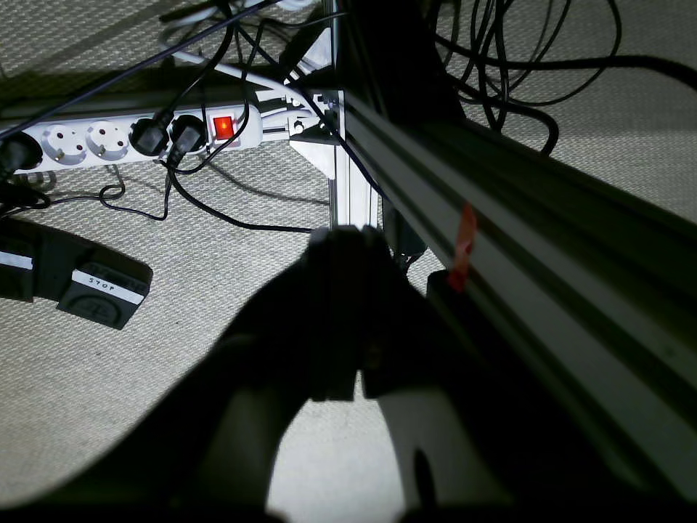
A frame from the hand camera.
the point at x=201, y=226 camera depth = 60.7 cm.
the point at x=609, y=131 camera depth = 71.1 cm.
the point at x=21, y=77 camera depth = 48.4 cm.
